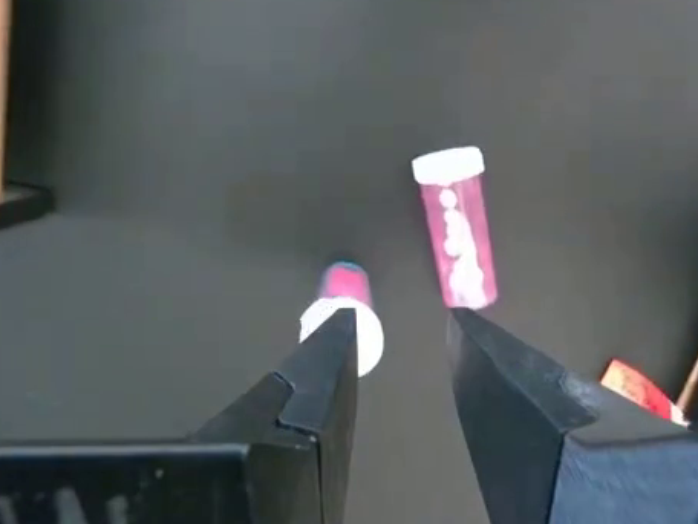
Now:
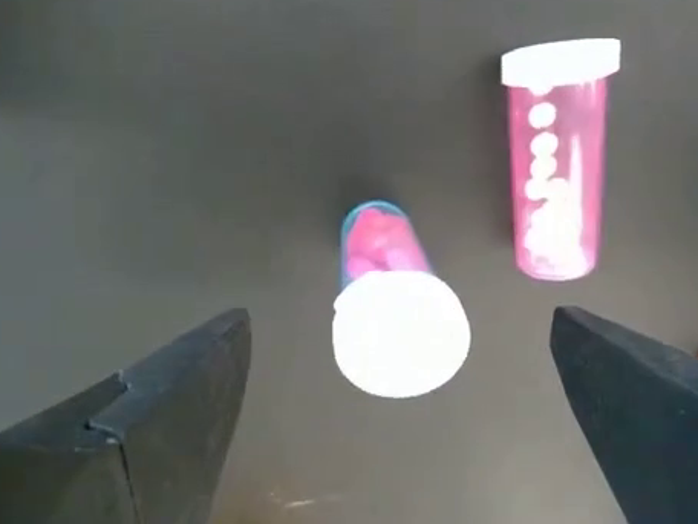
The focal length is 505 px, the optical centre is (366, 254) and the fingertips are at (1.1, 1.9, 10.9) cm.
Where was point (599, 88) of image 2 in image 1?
[477, 180]
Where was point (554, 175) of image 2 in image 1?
[459, 237]
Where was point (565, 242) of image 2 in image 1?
[473, 283]
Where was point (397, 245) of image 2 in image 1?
[349, 287]
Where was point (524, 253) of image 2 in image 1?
[449, 292]
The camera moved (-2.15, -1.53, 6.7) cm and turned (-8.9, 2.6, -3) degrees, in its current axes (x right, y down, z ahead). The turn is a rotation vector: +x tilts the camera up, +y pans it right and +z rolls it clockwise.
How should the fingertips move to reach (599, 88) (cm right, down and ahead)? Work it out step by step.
Same point in image 1: (477, 180)
Lens distortion: small
Without the rotation = (477, 180) rotated by (8.9, -2.6, 3) degrees = (462, 104)
Parallax in x = 462 - 599 = -137 px
Pixels from centre = 462 - 366 = 96 px
Depth = (focal length * move right - pixels from centre * move ahead) / parallax = (505 * (-2.15) - 96 * 6.7) / (-137) = (-1085.75 - 643.2) / (-137) = -1728.95 / (-137) = 12.6 cm
Right of the camera = (x - centre x) * depth / focal length = (599 - 366) * 12.6 / 505 = 5.8 cm
Down from the camera = (y - centre y) * depth / focal length = (88 - 254) * 12.6 / 505 = -4.1 cm
From the fingertips = (right, down, depth) - fingertips = (5.8, -4.1, 12.6) - (1.1, 1.9, 10.9) = (4.7, -6.0, 1.7) cm
Would the fingertips close on that exact spot? no
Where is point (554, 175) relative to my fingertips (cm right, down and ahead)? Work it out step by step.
Same point in image 1: (459, 237)
Lens distortion: small
Without the rotation = (459, 237) rotated by (8.9, -2.6, 3) degrees = (440, 162)
Parallax in x = 440 - 554 = -114 px
Pixels from centre = 440 - 366 = 74 px
Depth = (focal length * move right - pixels from centre * move ahead) / parallax = (505 * (-2.15) - 74 * 6.7) / (-114) = (-1085.75 - 495.8) / (-114) = -1581.55 / (-114) = 13.9 cm
Right of the camera = (x - centre x) * depth / focal length = (554 - 366) * 13.9 / 505 = 5.2 cm
Down from the camera = (y - centre y) * depth / focal length = (175 - 254) * 13.9 / 505 = -2.2 cm
From the fingertips = (right, down, depth) - fingertips = (5.2, -2.2, 13.9) - (1.1, 1.9, 10.9) = (4.1, -4.1, 3.0) cm
Would the fingertips close on that exact spot? no
